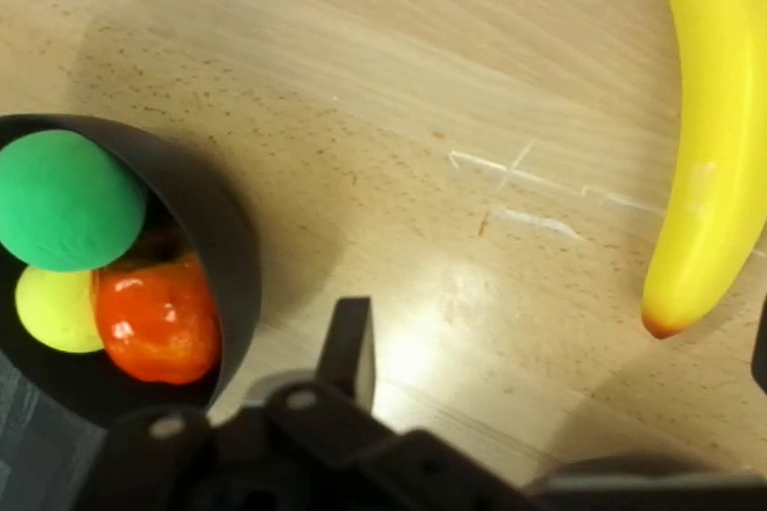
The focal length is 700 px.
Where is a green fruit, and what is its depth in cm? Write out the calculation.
Pixel: (63, 196)
Edge pixels: (20, 258), (101, 148)
Size in the image = √((101 - 20)² + (258 - 148)²) = 137 px
Actual size ≈ 5.9 cm
Distance from the camera = focal length × actual size / size in the image = 700 × 5.9 / 137 = 30.1 cm
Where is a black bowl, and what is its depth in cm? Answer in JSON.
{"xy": [80, 378], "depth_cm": 39.7}
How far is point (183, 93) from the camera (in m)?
0.368
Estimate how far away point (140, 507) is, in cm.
8.7
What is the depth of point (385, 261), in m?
0.353
